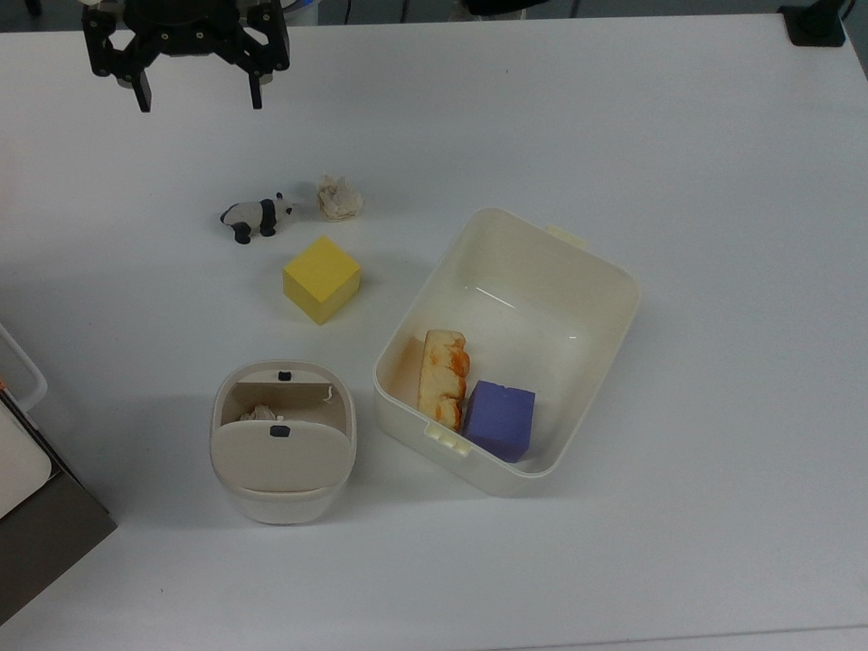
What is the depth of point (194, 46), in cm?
60.4
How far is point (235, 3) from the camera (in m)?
0.583
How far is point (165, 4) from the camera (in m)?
0.536
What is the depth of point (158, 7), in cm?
53.8
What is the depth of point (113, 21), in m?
0.589
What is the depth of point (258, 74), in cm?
62.9
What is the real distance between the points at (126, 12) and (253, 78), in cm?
10.7
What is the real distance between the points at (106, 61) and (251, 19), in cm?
11.8
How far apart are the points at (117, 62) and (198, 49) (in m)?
0.068
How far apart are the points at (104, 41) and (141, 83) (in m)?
0.055
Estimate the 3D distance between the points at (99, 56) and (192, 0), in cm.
10.9
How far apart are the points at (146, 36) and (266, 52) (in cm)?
9.1
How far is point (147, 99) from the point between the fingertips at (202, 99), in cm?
4.4
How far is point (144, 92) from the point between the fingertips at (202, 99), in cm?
4.8
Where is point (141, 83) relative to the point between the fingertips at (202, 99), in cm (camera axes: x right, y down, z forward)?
-4.5, -0.6, -2.5
